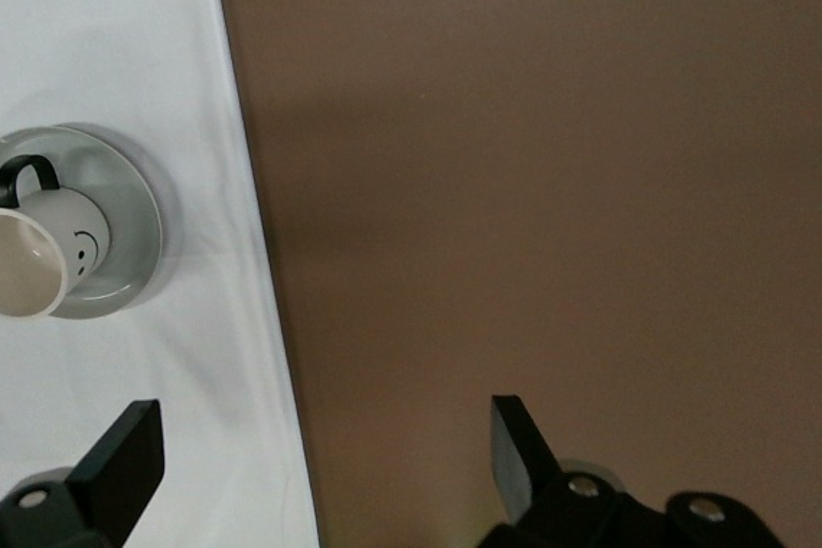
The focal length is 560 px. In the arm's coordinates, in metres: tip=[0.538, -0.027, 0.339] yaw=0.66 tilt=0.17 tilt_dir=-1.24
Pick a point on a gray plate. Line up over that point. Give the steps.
Gray plate: pixel (90, 166)
Going straight down, the gripper lands at: (368, 167)
Error right in the picture ≈ -0.248 m
Error up in the picture ≈ 0.003 m
Picture right, in the arm's axes = (cos(yaw), sin(yaw)) = (cos(0.66), sin(0.66)) = (0.790, 0.613)
Picture up, in the arm's axes = (-sin(yaw), cos(yaw)) = (-0.613, 0.790)
Move = error right × picture right + error up × picture up = -0.248 × (0.790, 0.613) + 0.003 × (-0.613, 0.790) = (-0.198, -0.150) m
New position = tip + move = (0.538, -0.027) + (-0.198, -0.150) = (0.340, -0.177) m
Length of the move = √((-0.198)² + (-0.150)²) = 0.248 m
Already lined up (within 0.02 m)? 0.248 ≥ 0.02, so no
